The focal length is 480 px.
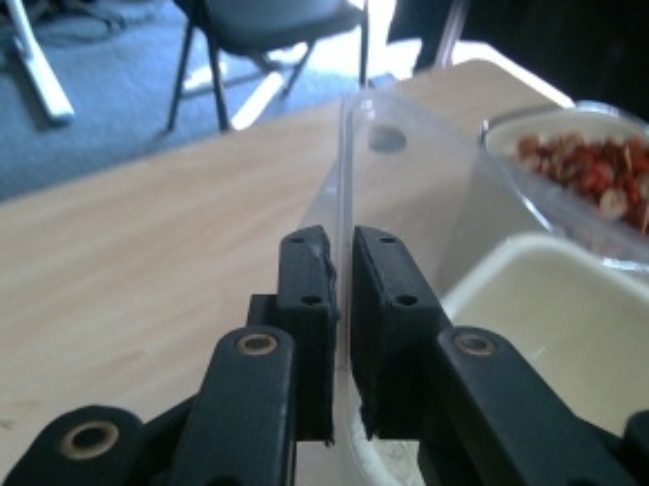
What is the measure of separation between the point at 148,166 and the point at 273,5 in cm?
76.2

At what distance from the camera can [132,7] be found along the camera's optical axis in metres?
1.868

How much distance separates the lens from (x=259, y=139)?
49.9 cm

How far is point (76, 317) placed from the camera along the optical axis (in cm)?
34.1

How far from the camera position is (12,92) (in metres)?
1.452

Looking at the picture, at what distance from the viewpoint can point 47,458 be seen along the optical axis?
0.162 ft

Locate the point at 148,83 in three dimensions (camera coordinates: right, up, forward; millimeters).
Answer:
(-581, 526, 1556)

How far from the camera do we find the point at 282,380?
0.064 meters

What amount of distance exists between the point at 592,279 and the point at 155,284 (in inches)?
11.46

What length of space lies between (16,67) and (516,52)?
5.305ft

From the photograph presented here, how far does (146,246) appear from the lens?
15.41 inches

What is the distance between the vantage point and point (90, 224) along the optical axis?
1.309ft

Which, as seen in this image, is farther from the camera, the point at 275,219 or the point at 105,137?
the point at 105,137

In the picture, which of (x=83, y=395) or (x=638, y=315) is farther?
(x=83, y=395)

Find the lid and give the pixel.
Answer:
(400,172)

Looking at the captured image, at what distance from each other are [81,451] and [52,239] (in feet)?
1.273

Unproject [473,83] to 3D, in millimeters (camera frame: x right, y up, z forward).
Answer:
(184, 198, 616)

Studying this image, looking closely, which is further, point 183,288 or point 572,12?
point 572,12
